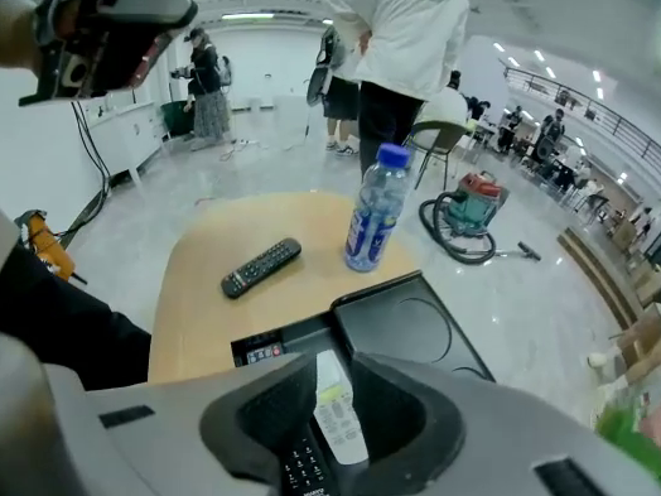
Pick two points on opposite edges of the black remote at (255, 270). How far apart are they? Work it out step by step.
Physical span ≈ 15.4 cm
Edge pixels: (224, 292), (298, 242)
Span in pixels = √((298 − 224)² + (292 − 242)²) = 89 px
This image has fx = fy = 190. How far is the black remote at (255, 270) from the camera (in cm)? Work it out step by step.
Distance from the camera = focal length × physical span / span in pixels = 190 × 15.4 / 89 = 32.9 cm
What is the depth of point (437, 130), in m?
1.31
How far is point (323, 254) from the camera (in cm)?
37.1
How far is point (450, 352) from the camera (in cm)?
18.8
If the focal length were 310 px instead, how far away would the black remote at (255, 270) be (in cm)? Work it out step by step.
Distance from the camera = focal length × physical span / span in pixels = 310 × 15.4 / 89 = 53.6 cm
